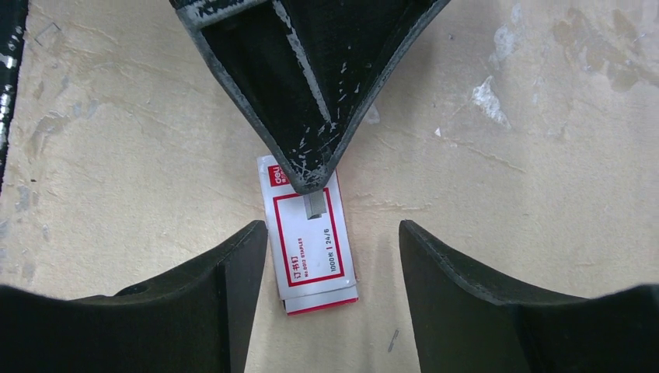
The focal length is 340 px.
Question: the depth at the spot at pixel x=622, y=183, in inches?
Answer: The depth is 7in.

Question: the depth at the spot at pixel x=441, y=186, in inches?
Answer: The depth is 7in.

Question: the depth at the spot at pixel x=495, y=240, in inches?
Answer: The depth is 7in.

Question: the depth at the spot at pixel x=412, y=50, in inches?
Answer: The depth is 7in.

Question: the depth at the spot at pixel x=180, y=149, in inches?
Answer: The depth is 7in.

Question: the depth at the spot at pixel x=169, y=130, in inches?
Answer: The depth is 7in.

